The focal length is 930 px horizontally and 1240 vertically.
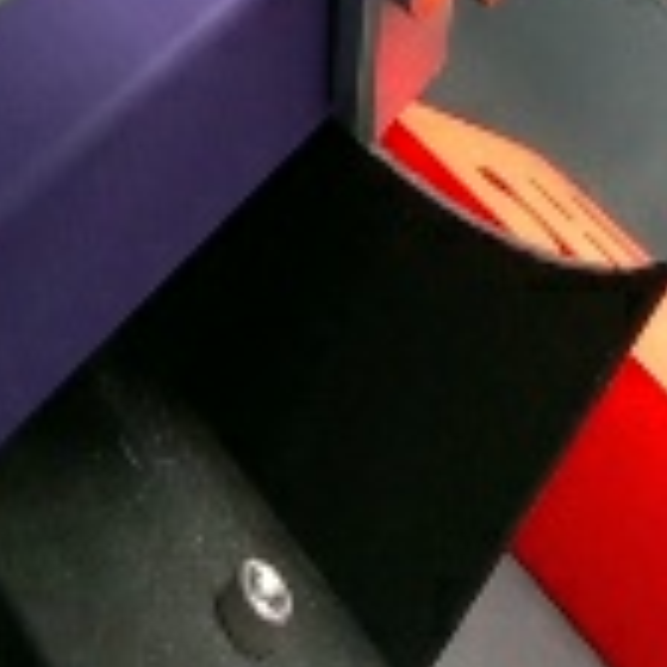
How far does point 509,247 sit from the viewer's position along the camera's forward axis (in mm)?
149

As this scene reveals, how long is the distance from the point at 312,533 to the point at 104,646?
0.051 metres

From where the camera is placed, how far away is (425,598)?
158mm

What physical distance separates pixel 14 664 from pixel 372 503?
0.097 meters

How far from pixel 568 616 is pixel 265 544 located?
0.369 ft

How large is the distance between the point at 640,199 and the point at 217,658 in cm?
47.1

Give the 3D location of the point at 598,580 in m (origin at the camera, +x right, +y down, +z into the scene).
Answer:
(0.065, 0.045, 0.240)

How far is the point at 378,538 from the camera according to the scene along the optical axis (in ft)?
0.526

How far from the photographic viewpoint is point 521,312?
148 mm

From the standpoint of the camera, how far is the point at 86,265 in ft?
0.373

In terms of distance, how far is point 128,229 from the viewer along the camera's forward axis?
11.7 cm

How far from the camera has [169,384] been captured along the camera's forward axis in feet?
0.570

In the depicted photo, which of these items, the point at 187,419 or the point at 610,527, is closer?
the point at 187,419

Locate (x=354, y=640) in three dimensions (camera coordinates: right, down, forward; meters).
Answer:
(0.003, 0.038, 0.159)

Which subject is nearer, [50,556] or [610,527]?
[50,556]

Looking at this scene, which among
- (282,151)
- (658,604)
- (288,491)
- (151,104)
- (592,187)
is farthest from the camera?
(592,187)

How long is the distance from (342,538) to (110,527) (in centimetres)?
4.3

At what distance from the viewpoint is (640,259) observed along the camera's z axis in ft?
1.347

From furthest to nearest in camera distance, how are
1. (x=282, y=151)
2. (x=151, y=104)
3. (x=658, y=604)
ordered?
(x=658, y=604), (x=282, y=151), (x=151, y=104)

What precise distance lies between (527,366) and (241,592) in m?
0.051

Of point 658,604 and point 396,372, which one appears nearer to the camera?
point 396,372

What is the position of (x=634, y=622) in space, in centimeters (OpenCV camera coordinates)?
(7.3, 5.2, 23.7)

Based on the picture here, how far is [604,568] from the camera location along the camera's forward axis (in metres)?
0.239
